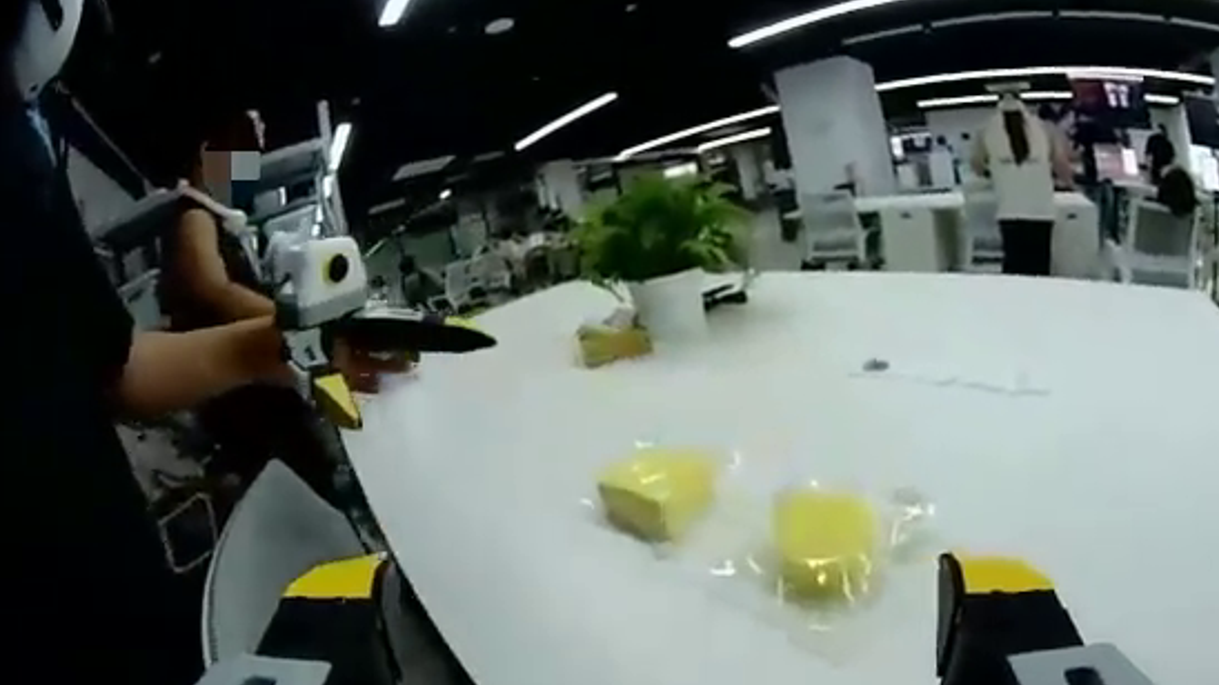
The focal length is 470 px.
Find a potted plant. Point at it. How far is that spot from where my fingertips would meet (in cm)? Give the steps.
Where the fingertips would meet: pixel (705, 548), depth ≈ 12.8 cm
Potted plant: pixel (666, 232), depth ≈ 84.1 cm
Ahead = object depth − fingertip depth = 84.1 − 12.8 = 71.3 cm
Right of the fingertips ≈ -1.1 cm
Down from the fingertips ≈ -28.3 cm
Distance = √(ahead² + right² + down²) = √(71.3² + (-1.1)² + (-28.3)²) = 76.7 cm
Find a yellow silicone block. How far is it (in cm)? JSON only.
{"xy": [655, 492], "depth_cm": 38.4}
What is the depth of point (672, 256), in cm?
86.1
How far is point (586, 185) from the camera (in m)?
5.36
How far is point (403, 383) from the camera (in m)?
1.07
